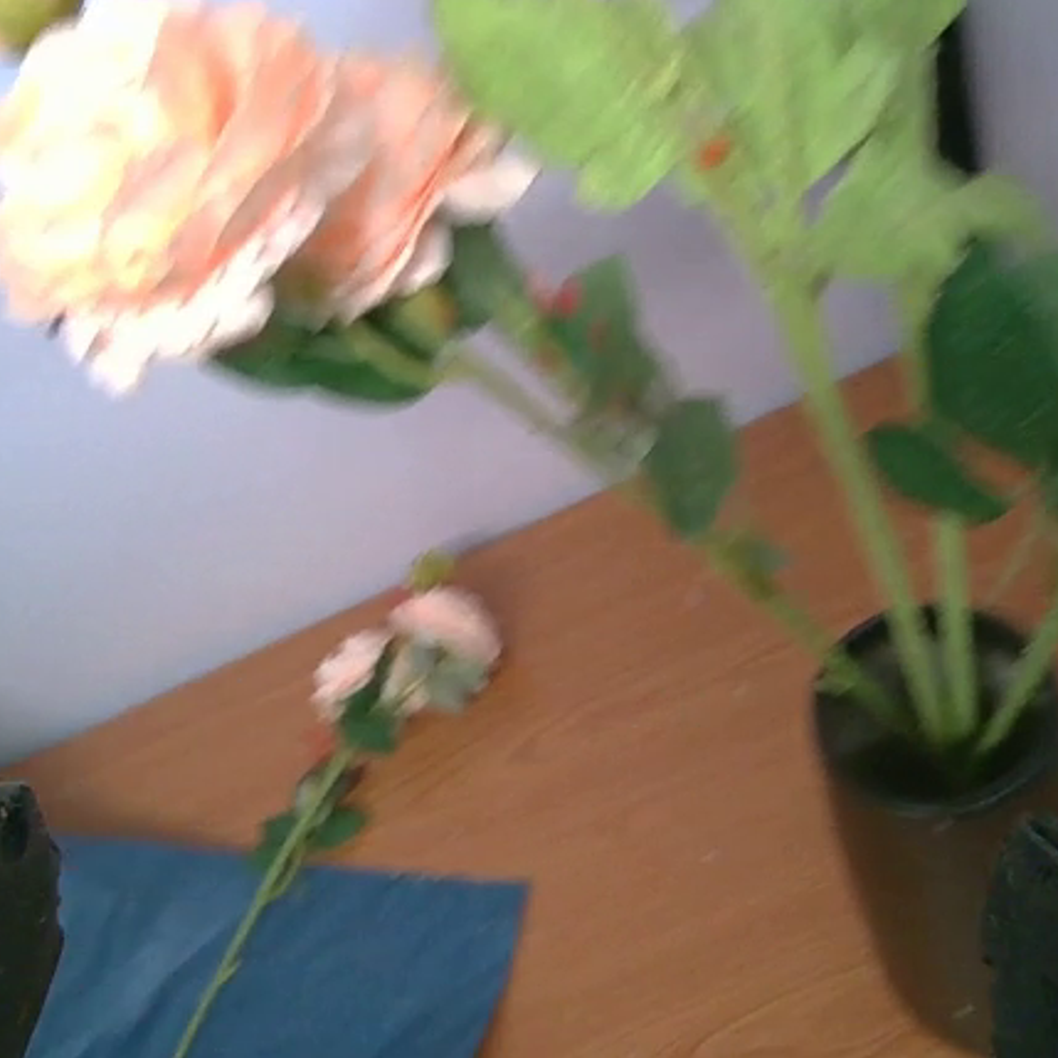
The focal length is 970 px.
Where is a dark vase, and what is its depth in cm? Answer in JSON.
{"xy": [926, 824], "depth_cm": 26.3}
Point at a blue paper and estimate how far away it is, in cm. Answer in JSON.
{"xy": [361, 997], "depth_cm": 52.8}
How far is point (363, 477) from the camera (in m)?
0.688
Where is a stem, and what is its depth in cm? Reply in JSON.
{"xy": [274, 881], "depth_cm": 59.6}
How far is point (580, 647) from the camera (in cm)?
62.8
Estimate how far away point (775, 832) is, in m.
0.493
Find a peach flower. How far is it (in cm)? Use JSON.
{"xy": [171, 139], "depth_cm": 16.3}
